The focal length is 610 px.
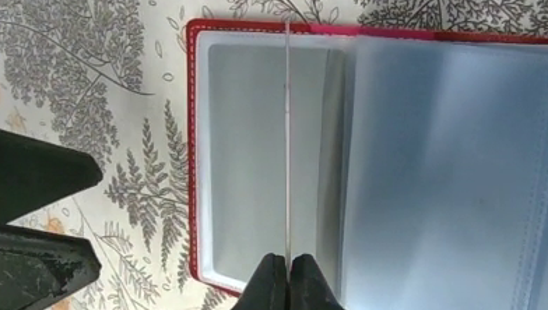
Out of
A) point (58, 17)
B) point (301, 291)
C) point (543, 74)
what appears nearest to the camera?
point (301, 291)

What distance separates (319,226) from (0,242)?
3.82 inches

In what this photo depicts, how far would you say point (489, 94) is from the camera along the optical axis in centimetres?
15.1

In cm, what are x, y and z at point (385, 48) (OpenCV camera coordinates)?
(3.1, -3.0, 17.2)

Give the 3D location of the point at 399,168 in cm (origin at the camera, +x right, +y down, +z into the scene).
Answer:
(3.6, 0.4, 17.3)

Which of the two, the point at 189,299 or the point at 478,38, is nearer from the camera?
the point at 478,38

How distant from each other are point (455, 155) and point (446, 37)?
0.03 meters

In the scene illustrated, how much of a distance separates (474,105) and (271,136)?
0.232ft

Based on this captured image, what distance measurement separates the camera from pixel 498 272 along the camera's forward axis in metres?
0.16

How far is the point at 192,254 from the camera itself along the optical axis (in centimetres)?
24.9

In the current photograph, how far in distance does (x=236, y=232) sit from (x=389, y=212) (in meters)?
0.07

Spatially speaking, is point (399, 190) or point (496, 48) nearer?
point (496, 48)

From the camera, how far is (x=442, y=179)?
164mm

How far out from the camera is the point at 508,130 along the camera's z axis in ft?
0.49

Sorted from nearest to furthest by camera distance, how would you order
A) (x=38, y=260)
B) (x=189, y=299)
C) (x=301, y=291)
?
(x=301, y=291), (x=38, y=260), (x=189, y=299)

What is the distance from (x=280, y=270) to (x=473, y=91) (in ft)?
0.23

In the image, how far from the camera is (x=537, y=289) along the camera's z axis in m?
0.15

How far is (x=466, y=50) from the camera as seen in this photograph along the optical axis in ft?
0.51

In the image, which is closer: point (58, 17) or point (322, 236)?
point (322, 236)

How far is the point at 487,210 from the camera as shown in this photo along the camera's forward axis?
0.16 m

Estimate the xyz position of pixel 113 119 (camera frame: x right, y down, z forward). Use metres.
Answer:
(-0.073, -0.016, 0.281)

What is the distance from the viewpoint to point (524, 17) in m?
0.15

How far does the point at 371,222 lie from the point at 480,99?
0.166ft
